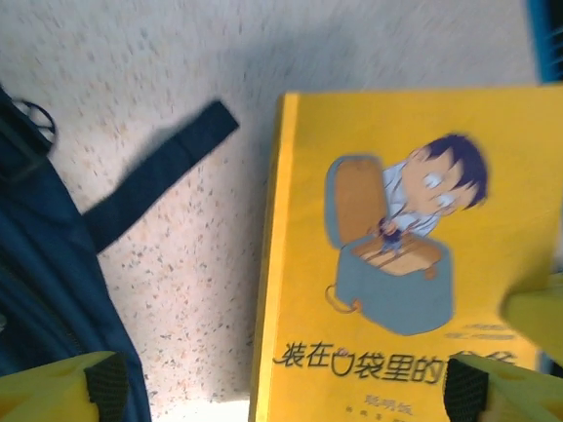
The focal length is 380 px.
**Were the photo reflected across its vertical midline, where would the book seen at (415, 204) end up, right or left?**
left

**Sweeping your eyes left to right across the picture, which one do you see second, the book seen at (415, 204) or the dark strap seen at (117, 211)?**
the book

